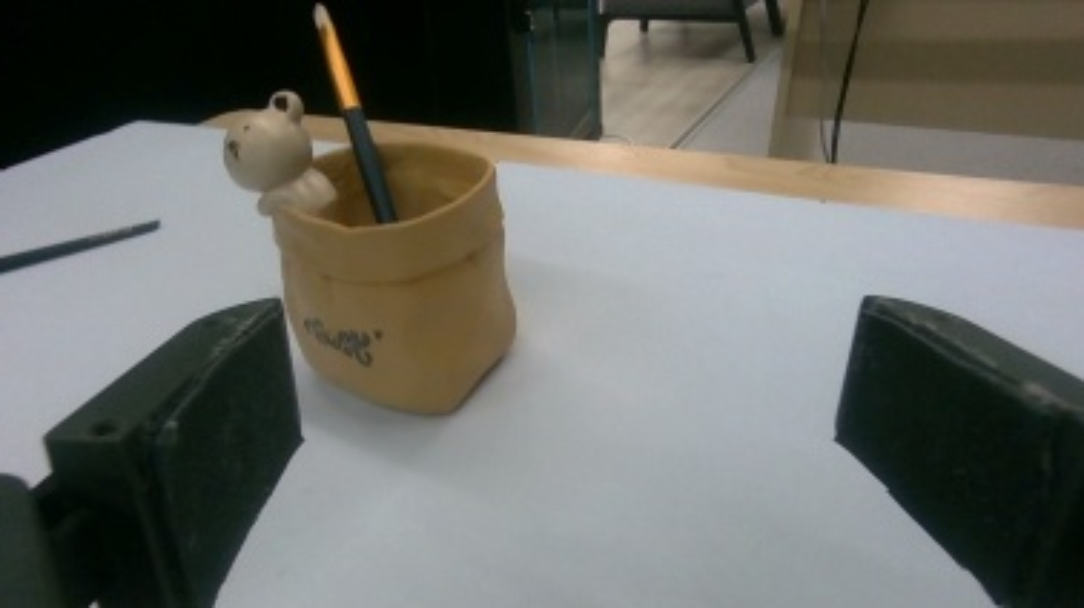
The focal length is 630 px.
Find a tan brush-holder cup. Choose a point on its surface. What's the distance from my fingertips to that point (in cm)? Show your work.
Where the fingertips would meet: pixel (573, 380), depth ≈ 11.2 cm
Tan brush-holder cup: pixel (400, 308), depth ≈ 19.7 cm
Forward = object depth − fingertip depth = 19.7 − 11.2 = 8.5 cm
Right of the fingertips ≈ -4.8 cm
Down from the fingertips ≈ -1.8 cm
Total distance = √(forward² + right² + down²) = √(8.5² + (-4.8)² + (-1.8)²) = 9.9 cm
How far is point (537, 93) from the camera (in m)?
1.664
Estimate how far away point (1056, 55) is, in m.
1.123
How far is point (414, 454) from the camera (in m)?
0.213
